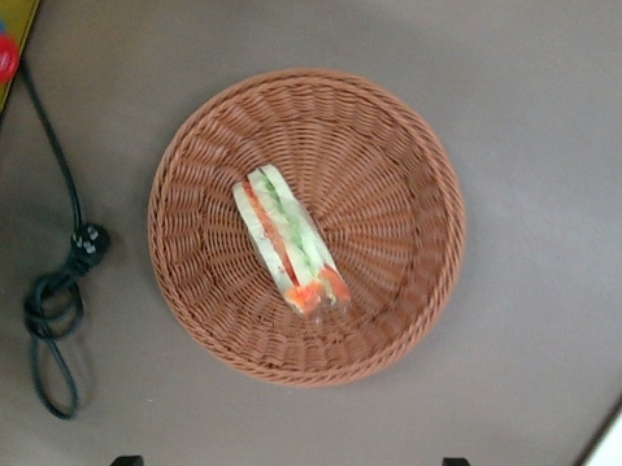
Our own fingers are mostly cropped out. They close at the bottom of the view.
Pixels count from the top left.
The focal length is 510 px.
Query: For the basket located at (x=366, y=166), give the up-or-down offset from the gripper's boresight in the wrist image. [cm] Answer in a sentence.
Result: The up/down move of the end effector in its own frame that lines it up with the basket is 12.8 cm up.
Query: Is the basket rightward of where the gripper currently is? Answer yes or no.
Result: yes
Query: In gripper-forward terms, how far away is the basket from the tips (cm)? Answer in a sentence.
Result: For the fingertips to be even with the basket, the arm must advance 35.4 cm.
